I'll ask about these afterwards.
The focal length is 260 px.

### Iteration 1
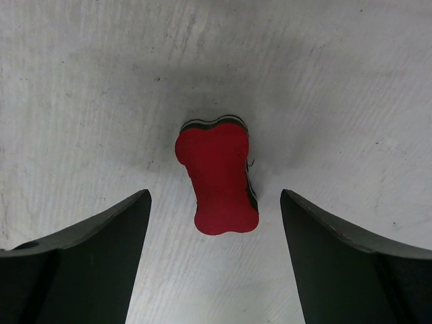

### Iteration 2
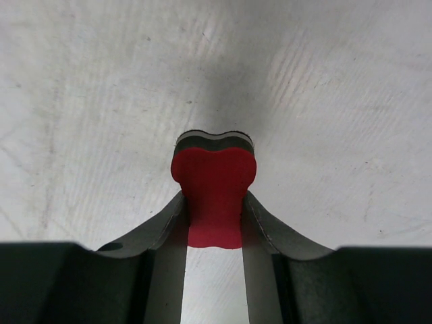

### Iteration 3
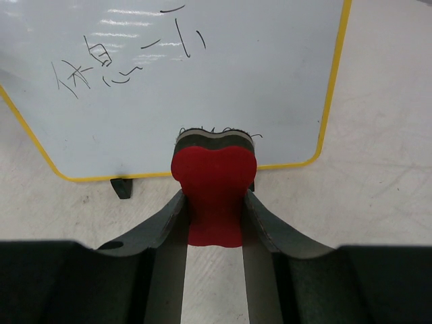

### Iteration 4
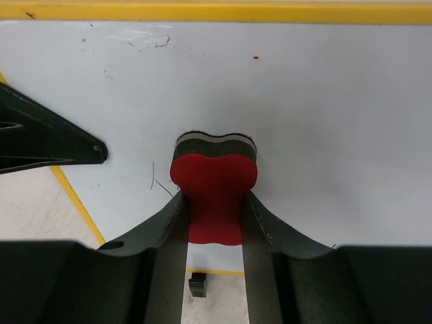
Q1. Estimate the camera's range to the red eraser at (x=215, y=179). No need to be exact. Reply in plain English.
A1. The range from the camera to the red eraser at (x=215, y=179) is 12 centimetres.

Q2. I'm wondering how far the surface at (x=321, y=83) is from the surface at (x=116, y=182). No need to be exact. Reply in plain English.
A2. The segment joining the surface at (x=116, y=182) and the surface at (x=321, y=83) has a length of 12 centimetres.

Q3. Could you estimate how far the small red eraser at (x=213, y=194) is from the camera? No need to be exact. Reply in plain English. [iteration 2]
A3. The camera is separated from the small red eraser at (x=213, y=194) by 13 centimetres.

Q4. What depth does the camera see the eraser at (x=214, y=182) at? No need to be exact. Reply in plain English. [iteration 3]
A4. The eraser at (x=214, y=182) appears at a camera distance of 12 centimetres.

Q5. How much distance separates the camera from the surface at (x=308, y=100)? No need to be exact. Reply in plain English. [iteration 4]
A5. The range from the camera to the surface at (x=308, y=100) is 11 centimetres.

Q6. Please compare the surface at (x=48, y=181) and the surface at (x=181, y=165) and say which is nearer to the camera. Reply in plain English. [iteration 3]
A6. Of the surface at (x=48, y=181) and the surface at (x=181, y=165), the camera is closer to the surface at (x=181, y=165).

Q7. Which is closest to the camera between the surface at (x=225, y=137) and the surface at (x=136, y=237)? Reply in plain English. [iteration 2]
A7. Of the surface at (x=136, y=237) and the surface at (x=225, y=137), the one nearer the lens is the surface at (x=136, y=237).

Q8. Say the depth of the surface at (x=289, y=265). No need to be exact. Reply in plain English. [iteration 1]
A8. The camera depth at the surface at (x=289, y=265) is 20 centimetres.

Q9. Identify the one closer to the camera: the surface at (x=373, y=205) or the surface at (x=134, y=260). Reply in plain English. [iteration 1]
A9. Comparing the surface at (x=373, y=205) and the surface at (x=134, y=260), the smaller distance from the camera belongs to the surface at (x=134, y=260).

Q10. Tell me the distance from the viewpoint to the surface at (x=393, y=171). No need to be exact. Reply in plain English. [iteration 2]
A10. The distance from the camera to the surface at (x=393, y=171) is 18 centimetres.

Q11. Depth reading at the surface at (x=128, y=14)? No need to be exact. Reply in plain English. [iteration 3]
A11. The distance from the camera to the surface at (x=128, y=14) is 19 centimetres.

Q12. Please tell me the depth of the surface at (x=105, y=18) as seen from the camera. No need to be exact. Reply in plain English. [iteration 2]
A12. The camera depth at the surface at (x=105, y=18) is 15 centimetres.

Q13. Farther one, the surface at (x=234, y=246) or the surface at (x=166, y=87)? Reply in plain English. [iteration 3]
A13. Comparing the surface at (x=166, y=87) and the surface at (x=234, y=246), the more distant object is the surface at (x=166, y=87).

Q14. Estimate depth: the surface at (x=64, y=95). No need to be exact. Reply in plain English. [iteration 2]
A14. The picture puts the surface at (x=64, y=95) at a depth of 17 centimetres.

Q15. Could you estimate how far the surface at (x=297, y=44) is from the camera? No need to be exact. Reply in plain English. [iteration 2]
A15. The surface at (x=297, y=44) sits 15 centimetres from the camera.

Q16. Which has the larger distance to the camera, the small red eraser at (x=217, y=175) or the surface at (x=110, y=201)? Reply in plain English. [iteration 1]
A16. Between the small red eraser at (x=217, y=175) and the surface at (x=110, y=201), the more distant from the lens is the surface at (x=110, y=201).

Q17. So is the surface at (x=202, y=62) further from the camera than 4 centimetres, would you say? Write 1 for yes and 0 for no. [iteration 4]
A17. 1

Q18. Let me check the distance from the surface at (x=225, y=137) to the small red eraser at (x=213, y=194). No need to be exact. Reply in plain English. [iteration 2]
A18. The vector from the surface at (x=225, y=137) to the small red eraser at (x=213, y=194) has a length of 3 centimetres.

